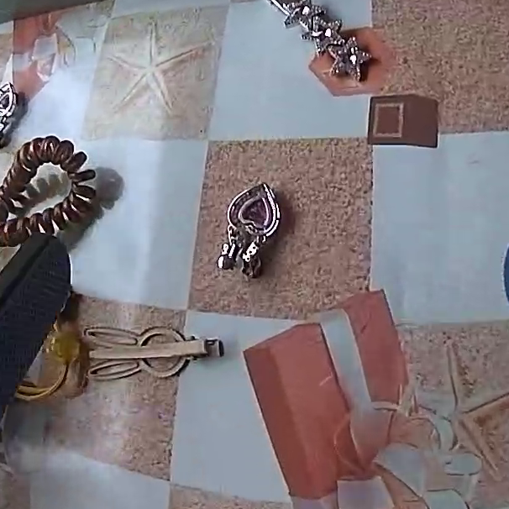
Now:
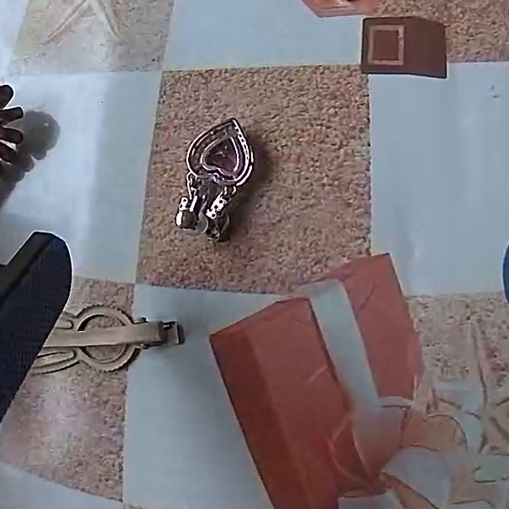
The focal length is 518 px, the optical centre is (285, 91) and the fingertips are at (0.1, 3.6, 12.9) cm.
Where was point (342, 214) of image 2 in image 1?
[348, 258]
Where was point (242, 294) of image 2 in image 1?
[269, 319]
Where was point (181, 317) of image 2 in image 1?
[222, 336]
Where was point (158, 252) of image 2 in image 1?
[205, 286]
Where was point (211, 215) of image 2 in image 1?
[246, 258]
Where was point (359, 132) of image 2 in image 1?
[364, 193]
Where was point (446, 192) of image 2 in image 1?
[431, 242]
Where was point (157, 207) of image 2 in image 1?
[205, 251]
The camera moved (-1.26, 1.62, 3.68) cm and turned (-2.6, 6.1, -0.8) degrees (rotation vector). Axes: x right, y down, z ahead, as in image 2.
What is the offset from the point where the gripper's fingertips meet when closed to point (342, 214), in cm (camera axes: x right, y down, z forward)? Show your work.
In image 1: (348, 258)
Lens distortion: small
With the camera's turn undone = (348, 258) rotated by (2.6, -6.1, 0.8) degrees = (290, 232)
Disparity in x = 290 - 342 = -52 px
Pixels from centre = 290 - 285 = 5 px
Depth = (focal length * move right - pixels from centre * move ahead) / disparity = (518 * (-1.26) - 5 * 3.68) / (-52) = (-652.68 - 18.4) / (-52) = -671.08 / (-52) = 12.9 cm
Right of the camera = (x - centre x) * depth / focal length = (342 - 285) * 12.9 / 518 = 1.4 cm
Down from the camera = (y - centre y) * depth / focal length = (214 - 91) * 12.9 / 518 = 3.1 cm
From the fingertips = (right, down, depth) - fingertips = (1.4, 3.1, 12.9) - (0.1, 3.6, 12.9) = (1.3, -0.5, 0.0) cm
Between the fingers? yes
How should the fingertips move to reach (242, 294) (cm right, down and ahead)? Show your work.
In image 1: (269, 319)
Lens distortion: noticeable, but triangulation still works here
With the camera's turn undone = (269, 319) rotated by (2.6, -6.1, 0.8) degrees = (211, 293)
Disparity in x = 211 - 242 = -31 px
Pixels from centre = 211 - 285 = -74 px
Depth = (focal length * move right - pixels from centre * move ahead) / disparity = (518 * (-1.26) - (-74) * 3.68) / (-31) = (-652.68 - (-272.32)) / (-31) = -380.36 / (-31) = 12.3 cm
Right of the camera: about -1.1 cm
Down from the camera: about 5.1 cm
From the fingertips = (right, down, depth) - fingertips = (-1.1, 5.1, 12.3) - (0.1, 3.6, 12.9) = (-1.2, 1.5, -0.6) cm
Between the fingers? maybe
